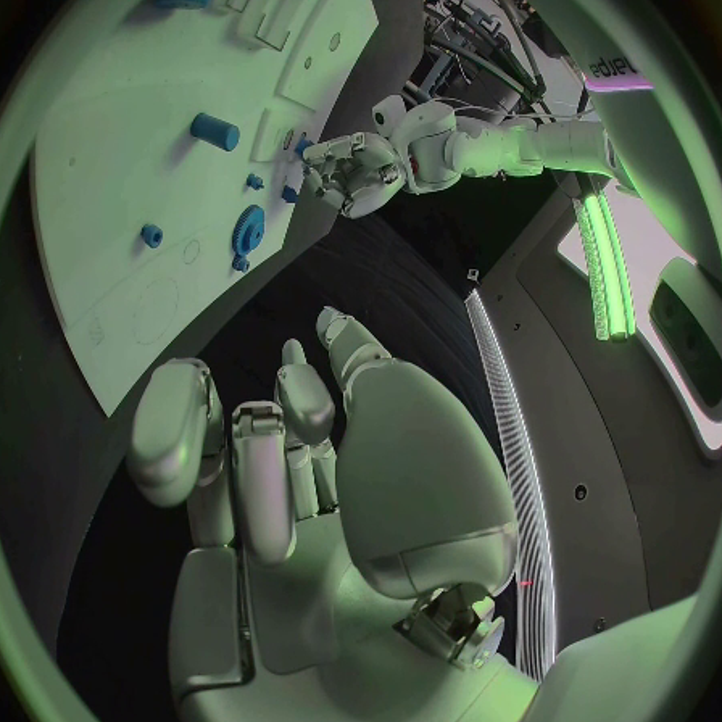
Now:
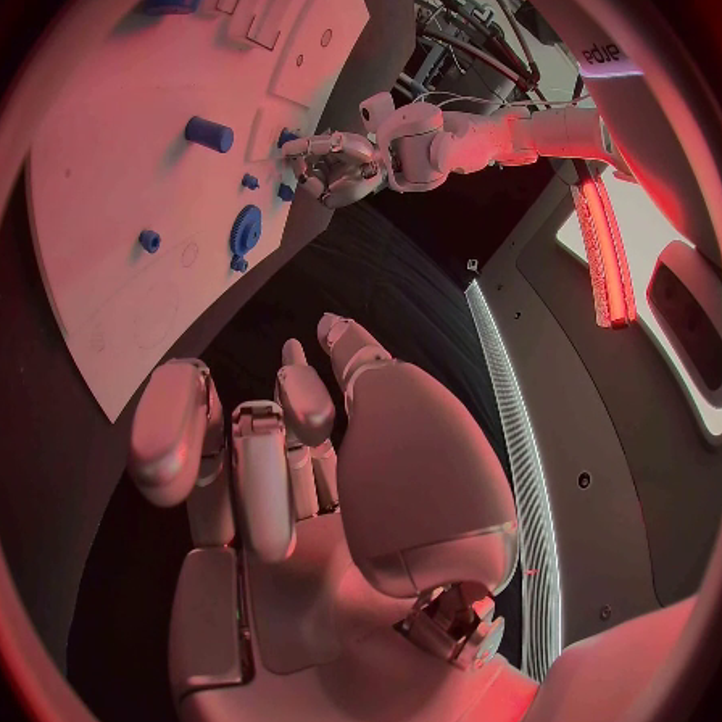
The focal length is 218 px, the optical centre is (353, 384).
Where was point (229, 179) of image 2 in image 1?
[234, 178]
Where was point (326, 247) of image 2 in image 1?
[328, 251]
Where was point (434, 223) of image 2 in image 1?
[436, 231]
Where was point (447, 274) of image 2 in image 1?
[447, 283]
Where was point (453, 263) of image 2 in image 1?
[454, 272]
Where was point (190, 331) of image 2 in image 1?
[190, 328]
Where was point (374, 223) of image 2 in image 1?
[377, 229]
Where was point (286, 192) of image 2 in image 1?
[289, 194]
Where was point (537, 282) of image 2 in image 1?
[537, 294]
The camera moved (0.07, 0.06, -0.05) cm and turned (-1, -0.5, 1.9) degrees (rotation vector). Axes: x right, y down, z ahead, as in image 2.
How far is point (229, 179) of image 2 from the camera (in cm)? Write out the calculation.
In image 1: (234, 178)
Lens distortion: too large to triangulate
Depth by eye ≈ 17.2 cm
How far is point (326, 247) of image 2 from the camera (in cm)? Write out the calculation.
In image 1: (328, 251)
Lens distortion: too large to triangulate
Depth by eye ≈ 125.9 cm
